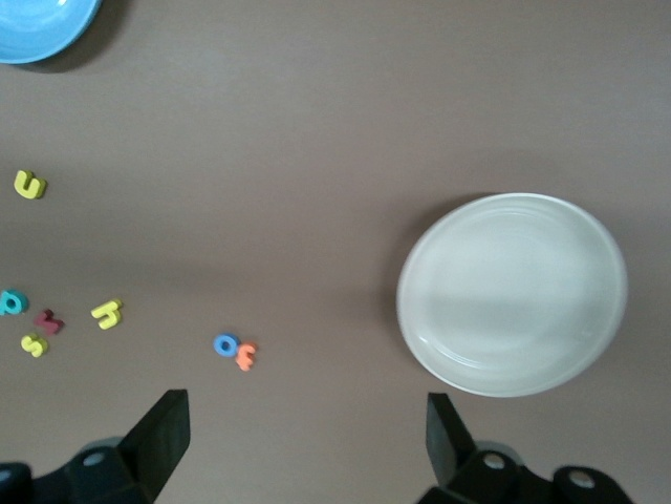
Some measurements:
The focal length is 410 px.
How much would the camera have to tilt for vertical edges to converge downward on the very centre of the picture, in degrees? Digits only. 17
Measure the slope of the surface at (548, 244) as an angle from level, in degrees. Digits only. 9
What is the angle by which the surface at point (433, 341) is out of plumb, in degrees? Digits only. 67
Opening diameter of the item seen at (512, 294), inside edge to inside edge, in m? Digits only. 0.191
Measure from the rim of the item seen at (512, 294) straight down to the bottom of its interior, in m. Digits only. 0.019
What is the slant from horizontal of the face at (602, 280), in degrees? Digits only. 30
